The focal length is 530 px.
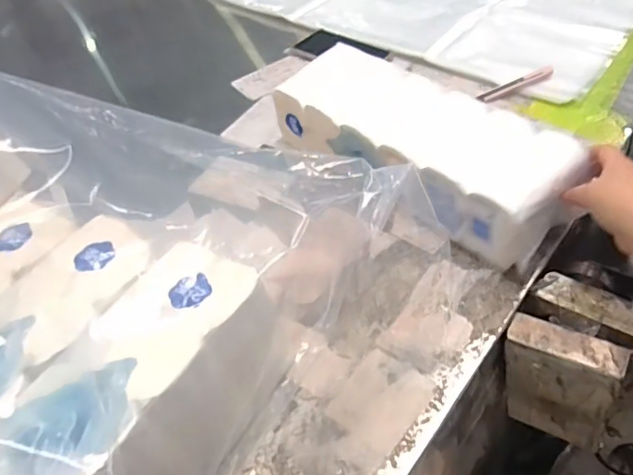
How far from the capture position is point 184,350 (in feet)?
1.31

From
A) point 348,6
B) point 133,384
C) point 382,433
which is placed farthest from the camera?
point 348,6

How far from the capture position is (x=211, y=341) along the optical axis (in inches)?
15.91

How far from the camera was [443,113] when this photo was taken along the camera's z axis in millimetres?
603

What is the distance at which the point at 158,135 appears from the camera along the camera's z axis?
54.0 cm

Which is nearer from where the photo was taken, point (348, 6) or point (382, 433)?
point (382, 433)

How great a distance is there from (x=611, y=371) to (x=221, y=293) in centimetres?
35.0

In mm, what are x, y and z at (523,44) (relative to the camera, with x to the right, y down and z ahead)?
(321, -299, 795)

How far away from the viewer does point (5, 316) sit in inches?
17.94

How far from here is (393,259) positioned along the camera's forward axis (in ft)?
1.92

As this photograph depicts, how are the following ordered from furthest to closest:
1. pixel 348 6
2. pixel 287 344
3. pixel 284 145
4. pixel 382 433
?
pixel 348 6
pixel 284 145
pixel 287 344
pixel 382 433

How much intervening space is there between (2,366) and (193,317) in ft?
0.46

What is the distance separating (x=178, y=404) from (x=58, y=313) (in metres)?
0.13

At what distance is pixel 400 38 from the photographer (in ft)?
2.90

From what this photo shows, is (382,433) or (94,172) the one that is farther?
(94,172)

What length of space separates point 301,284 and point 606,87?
1.710ft

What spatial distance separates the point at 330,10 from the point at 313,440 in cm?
79.3

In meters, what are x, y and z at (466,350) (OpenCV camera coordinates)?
(0.145, 0.109, 0.492)

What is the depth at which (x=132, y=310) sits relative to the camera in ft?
1.43

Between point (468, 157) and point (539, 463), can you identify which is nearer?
point (468, 157)

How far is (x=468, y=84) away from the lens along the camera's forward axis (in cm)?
77.8

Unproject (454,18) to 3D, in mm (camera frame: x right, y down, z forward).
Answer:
(238, -374, 897)

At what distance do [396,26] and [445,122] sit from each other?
1.280 ft
